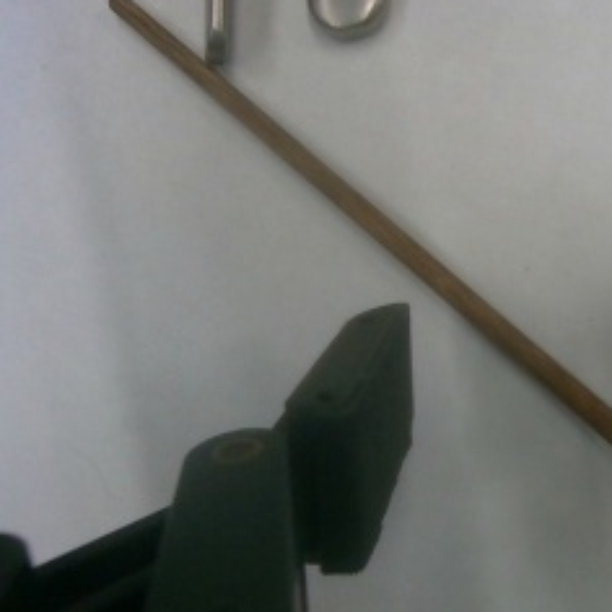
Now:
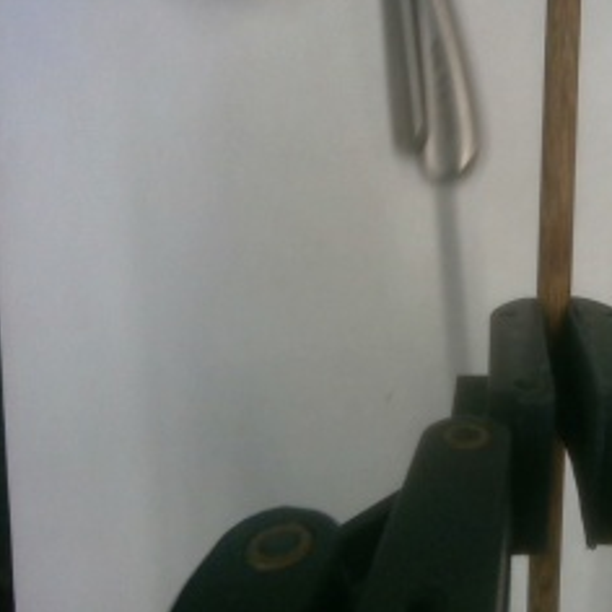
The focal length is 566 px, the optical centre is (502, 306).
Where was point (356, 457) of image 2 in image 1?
hidden
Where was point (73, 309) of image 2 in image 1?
out of view
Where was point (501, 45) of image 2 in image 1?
out of view
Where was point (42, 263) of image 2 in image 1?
out of view
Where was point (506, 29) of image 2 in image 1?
out of view
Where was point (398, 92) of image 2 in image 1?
out of view
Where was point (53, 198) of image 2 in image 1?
out of view
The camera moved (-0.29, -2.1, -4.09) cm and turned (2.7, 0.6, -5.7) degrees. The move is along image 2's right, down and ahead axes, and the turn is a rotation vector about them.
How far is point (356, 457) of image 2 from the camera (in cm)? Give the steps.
Same point in image 1: hidden, so can't triangulate
Estimated depth ≈ 16.8 cm
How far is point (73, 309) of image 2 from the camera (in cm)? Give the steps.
Same point in image 1: out of view, so can't triangulate
Estimated depth ≈ 16.6 cm
